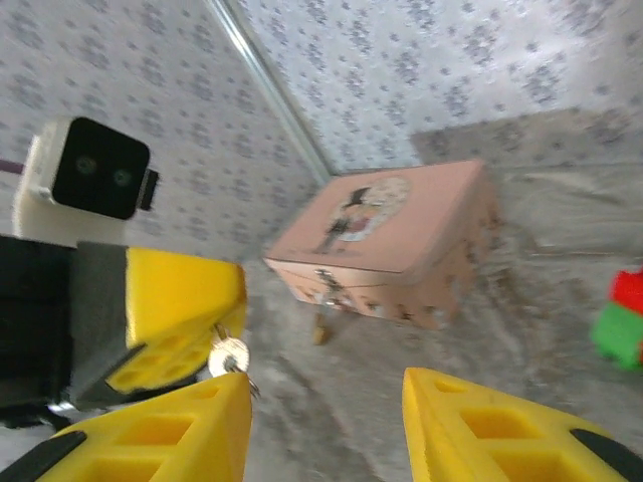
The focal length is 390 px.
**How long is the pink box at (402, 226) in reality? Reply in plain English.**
The estimate for the length of the pink box at (402, 226) is 27.5cm.

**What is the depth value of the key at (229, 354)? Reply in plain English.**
In this image, the depth of the key at (229, 354) is roughly 10.4cm.

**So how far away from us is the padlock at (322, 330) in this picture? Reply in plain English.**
The distance between the lens and the padlock at (322, 330) is 46.4cm.

